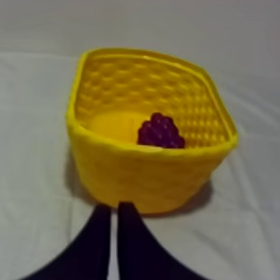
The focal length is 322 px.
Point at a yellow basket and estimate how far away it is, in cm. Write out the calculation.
Location: (148, 172)
Opposite edges: (66, 114), (229, 151)
Span in the image = √((229 - 66)² + (151 - 114)²) = 167 px
Real span ≈ 16.3 cm
Distance = focal length · real span / span in the image = 322 · 16.3 / 167 = 31.4 cm
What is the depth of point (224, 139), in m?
0.347
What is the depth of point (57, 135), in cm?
43.6
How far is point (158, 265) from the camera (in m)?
0.076
